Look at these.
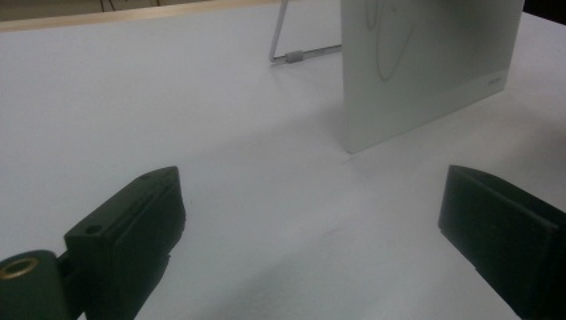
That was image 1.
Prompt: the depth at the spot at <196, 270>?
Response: 0.141 m

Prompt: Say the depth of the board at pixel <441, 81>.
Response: 0.236 m

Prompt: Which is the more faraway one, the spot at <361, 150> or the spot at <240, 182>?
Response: the spot at <361, 150>

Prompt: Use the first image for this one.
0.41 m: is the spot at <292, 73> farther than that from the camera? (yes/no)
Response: no

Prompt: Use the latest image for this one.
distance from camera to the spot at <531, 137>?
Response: 0.243 m

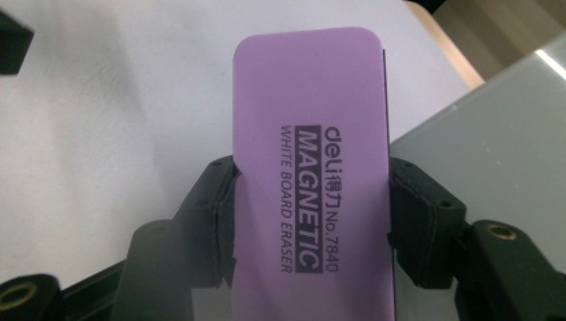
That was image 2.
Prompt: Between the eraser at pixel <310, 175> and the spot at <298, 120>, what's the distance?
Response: 0.016 m

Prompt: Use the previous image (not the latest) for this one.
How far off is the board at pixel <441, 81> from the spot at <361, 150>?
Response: 0.096 m

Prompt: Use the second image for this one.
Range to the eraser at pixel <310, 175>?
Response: 0.082 m

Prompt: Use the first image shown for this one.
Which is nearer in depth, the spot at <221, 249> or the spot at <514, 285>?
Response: the spot at <514, 285>

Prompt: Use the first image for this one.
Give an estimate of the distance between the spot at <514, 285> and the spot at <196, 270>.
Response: 0.124 m

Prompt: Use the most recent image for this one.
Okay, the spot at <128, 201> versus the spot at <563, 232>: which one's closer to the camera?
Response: the spot at <563, 232>

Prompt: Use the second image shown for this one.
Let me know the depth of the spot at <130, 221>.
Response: 0.136 m

